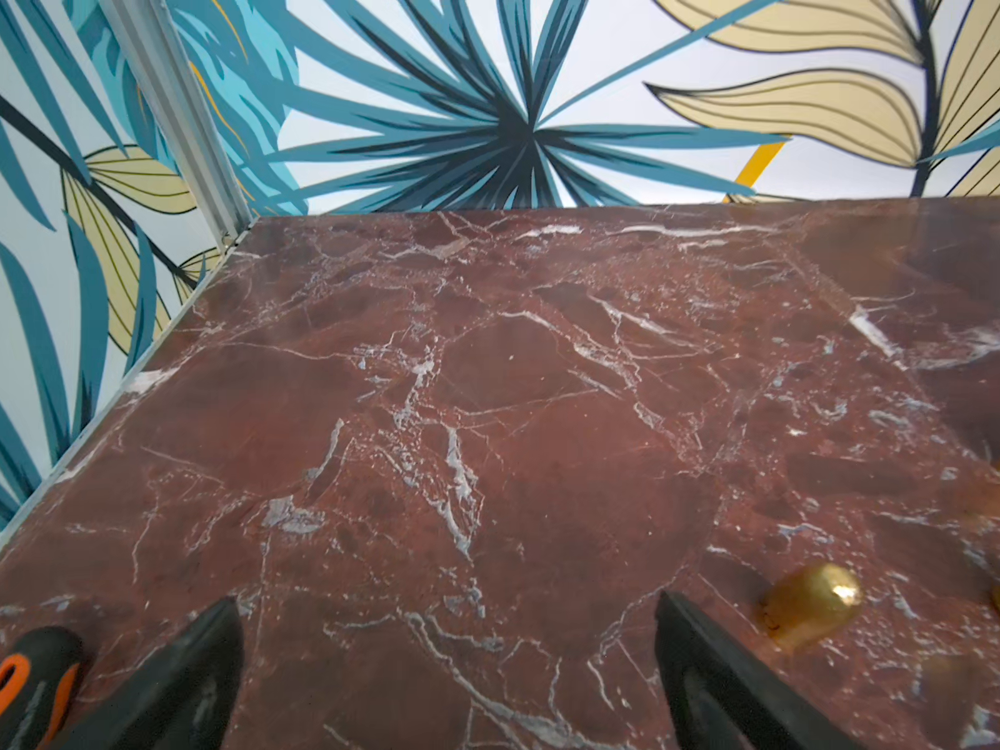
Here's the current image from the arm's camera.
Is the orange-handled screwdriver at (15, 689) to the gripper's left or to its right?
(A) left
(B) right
(A) left
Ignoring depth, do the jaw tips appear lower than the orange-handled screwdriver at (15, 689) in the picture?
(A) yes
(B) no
(B) no
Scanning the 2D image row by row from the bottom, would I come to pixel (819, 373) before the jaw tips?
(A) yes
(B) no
(B) no
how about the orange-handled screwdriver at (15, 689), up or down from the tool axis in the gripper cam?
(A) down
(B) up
(A) down
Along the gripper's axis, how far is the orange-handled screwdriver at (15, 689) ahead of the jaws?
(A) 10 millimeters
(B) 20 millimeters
(B) 20 millimeters
